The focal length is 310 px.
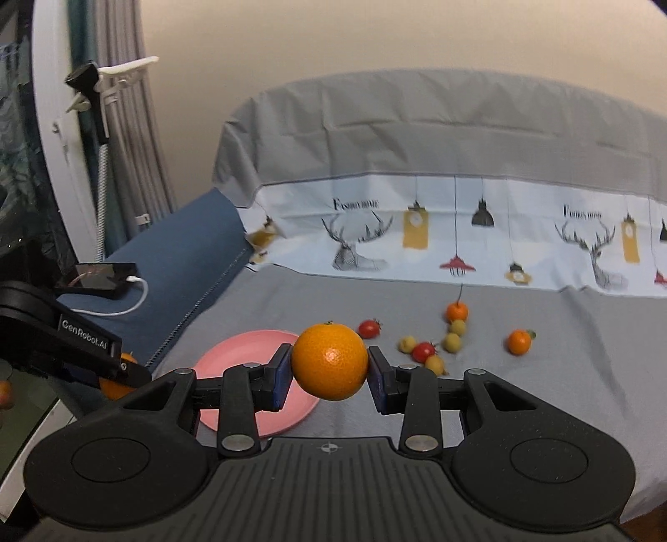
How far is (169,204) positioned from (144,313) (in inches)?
32.23

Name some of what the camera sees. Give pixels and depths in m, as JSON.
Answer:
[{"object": "mandarin", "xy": [329, 361], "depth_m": 0.120}]

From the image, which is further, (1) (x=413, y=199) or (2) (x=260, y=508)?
(1) (x=413, y=199)

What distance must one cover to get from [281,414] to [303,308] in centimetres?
23.9

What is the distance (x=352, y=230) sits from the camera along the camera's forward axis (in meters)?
0.755

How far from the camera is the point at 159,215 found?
101.5 cm

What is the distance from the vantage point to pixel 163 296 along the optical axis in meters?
0.463

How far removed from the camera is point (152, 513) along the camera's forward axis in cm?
3.3

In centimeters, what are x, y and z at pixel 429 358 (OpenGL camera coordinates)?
(13.8, -11.1, -41.5)

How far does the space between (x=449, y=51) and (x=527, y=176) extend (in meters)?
0.385

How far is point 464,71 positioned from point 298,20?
0.491m

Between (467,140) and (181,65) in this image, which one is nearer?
(467,140)

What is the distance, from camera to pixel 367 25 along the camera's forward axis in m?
0.637

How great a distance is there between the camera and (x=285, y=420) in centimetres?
36.3

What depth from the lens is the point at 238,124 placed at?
733 millimetres

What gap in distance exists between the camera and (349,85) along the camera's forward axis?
25.89 inches

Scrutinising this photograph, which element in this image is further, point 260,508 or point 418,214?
point 418,214

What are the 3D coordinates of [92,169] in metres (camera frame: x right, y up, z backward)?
(-0.789, 0.365, -0.760)
